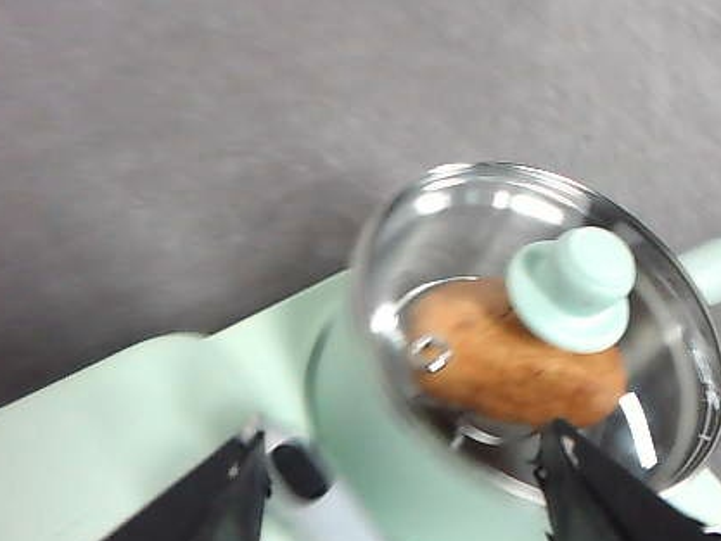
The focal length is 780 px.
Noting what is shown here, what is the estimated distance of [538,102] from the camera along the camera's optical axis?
0.617 m

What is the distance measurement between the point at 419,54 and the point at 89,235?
298 mm

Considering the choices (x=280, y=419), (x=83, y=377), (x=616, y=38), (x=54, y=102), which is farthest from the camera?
(x=616, y=38)

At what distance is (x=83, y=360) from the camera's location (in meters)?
0.400

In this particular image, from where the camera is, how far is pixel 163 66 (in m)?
0.529

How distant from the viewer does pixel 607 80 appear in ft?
2.166

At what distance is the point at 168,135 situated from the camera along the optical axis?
1.629 feet

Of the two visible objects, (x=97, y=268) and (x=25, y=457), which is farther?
(x=97, y=268)

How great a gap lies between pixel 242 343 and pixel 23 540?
0.400 feet

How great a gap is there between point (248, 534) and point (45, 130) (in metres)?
0.419

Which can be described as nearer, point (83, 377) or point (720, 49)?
point (83, 377)

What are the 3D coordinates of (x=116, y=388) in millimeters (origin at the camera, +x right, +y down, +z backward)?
(-93, 45, -308)

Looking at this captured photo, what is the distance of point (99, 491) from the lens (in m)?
0.285

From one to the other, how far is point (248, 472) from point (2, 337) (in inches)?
12.94

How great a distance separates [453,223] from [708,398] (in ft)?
0.410

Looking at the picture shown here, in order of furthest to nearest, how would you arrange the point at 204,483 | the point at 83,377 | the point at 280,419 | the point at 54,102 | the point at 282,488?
1. the point at 54,102
2. the point at 280,419
3. the point at 83,377
4. the point at 282,488
5. the point at 204,483

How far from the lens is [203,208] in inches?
18.59

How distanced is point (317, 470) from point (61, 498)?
0.090 m

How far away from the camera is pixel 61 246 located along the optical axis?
1.421 ft

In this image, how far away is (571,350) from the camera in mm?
284

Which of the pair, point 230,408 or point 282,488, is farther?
point 230,408

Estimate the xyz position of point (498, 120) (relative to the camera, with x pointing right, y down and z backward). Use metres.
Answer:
(0.106, -0.115, -0.593)

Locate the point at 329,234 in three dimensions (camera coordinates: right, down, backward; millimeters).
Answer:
(-19, -23, -486)
